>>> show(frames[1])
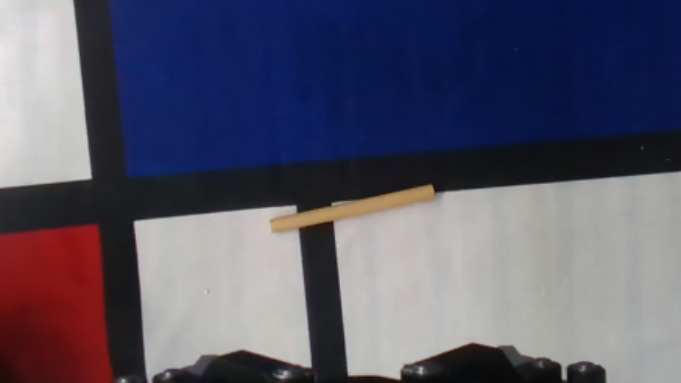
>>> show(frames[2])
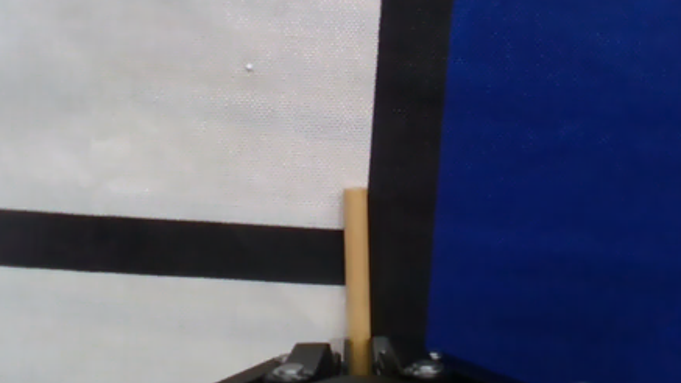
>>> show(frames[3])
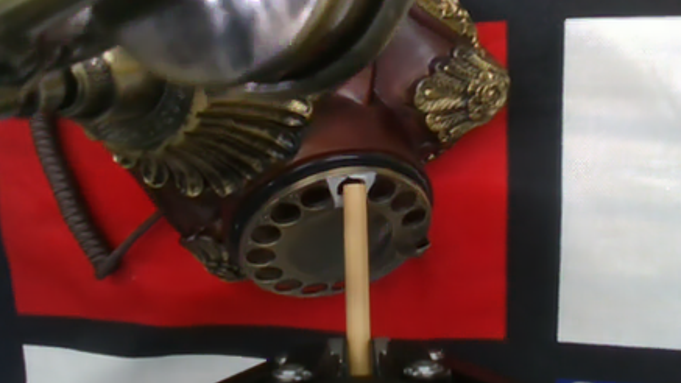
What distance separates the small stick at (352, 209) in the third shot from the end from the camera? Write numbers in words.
four hundred twenty-four millimetres
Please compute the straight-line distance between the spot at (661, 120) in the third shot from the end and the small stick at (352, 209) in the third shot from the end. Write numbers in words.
one hundred ninety-five millimetres
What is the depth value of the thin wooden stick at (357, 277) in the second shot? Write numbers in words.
two hundred sixty-two millimetres
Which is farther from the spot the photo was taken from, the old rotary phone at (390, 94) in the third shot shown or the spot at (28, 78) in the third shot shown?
the old rotary phone at (390, 94) in the third shot shown
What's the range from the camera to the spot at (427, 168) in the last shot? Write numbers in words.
three hundred sixty-five millimetres
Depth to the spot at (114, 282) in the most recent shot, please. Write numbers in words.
four hundred twenty-seven millimetres
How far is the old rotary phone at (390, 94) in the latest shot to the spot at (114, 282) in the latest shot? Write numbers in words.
two hundred twenty millimetres
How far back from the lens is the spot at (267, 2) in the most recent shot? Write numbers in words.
one hundred five millimetres
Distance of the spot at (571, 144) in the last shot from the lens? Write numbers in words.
three hundred forty-five millimetres
